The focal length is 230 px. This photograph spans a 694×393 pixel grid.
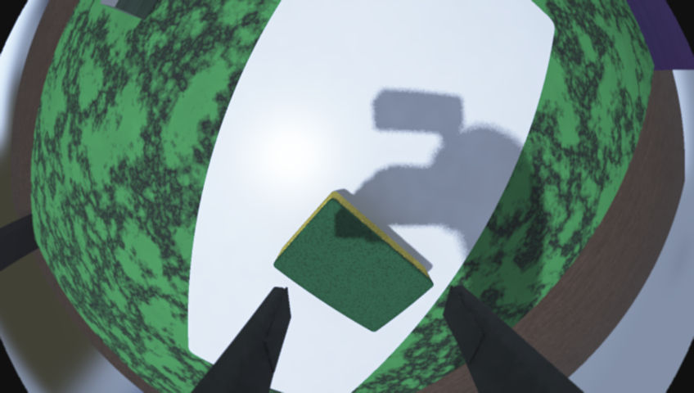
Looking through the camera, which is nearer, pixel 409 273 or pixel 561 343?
pixel 409 273

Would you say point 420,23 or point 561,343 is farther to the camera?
point 561,343

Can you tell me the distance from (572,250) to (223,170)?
392 millimetres

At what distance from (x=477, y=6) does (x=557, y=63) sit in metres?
0.10

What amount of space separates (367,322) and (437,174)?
0.13 m

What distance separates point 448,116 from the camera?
154 millimetres

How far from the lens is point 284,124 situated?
15.6cm

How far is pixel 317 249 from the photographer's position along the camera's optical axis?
151 millimetres

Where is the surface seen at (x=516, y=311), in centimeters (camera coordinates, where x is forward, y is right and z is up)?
(20.8, 20.9, -14.2)

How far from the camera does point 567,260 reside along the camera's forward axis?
19.3 cm

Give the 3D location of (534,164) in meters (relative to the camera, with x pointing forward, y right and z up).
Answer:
(0.164, 0.171, 0.030)

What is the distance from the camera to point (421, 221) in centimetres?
17.4

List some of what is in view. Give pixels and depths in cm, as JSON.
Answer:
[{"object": "sponge", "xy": [353, 265], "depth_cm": 15.4}]

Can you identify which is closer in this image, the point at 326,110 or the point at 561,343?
the point at 326,110

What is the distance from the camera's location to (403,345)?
0.703 ft

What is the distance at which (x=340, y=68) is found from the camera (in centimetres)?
14.6

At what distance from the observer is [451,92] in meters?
0.15

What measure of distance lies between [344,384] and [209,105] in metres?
0.34
